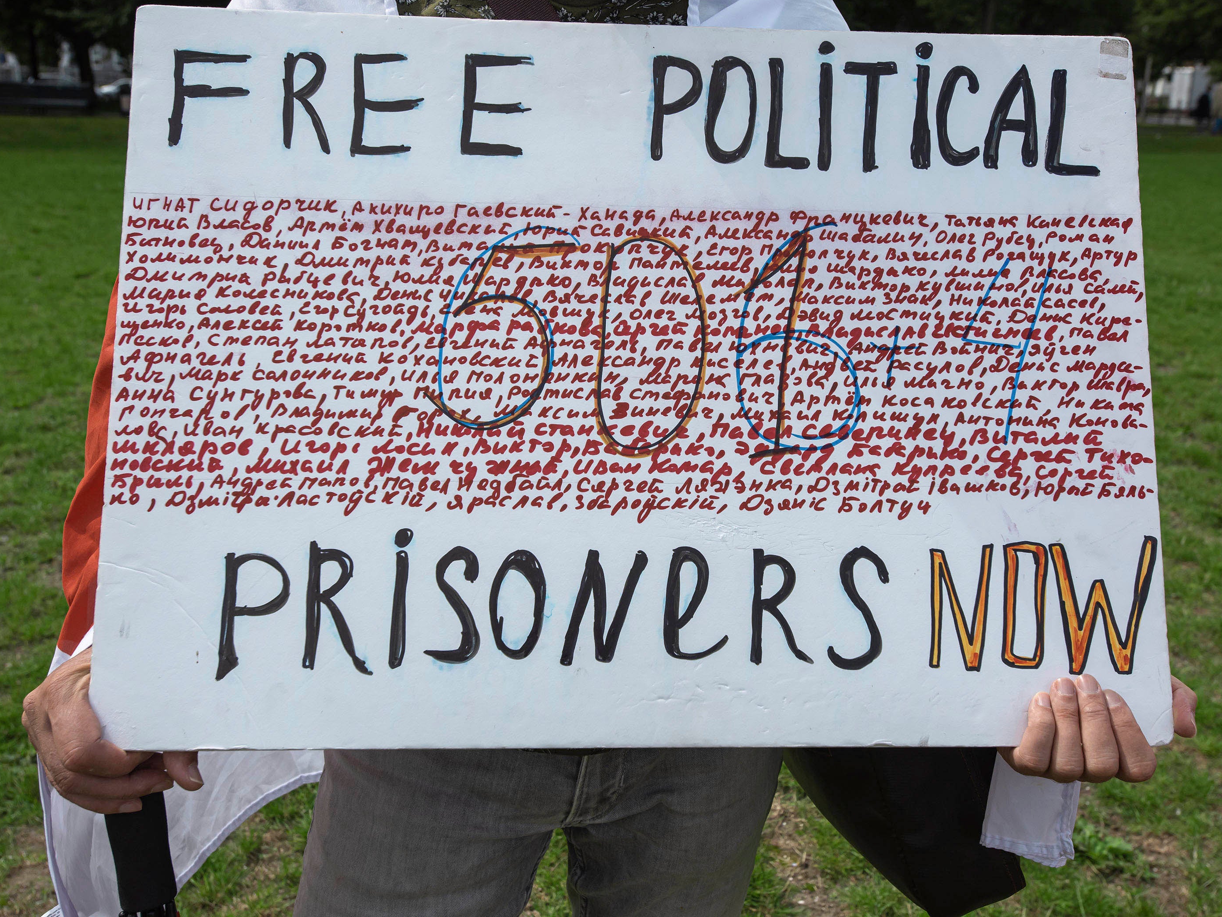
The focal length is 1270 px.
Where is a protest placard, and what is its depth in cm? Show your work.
Location: (624, 388)
Endpoints: (117, 388), (1148, 388)
Size in pixels = 1148 - 117 = 1031 px
Actual size ~ 59.0 cm
Depth = focal length * actual size / size in pixels = 1270 * 59.0 / 1031 = 72.7 cm
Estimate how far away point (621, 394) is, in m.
0.725
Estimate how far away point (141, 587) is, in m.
0.705
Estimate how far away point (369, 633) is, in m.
0.717
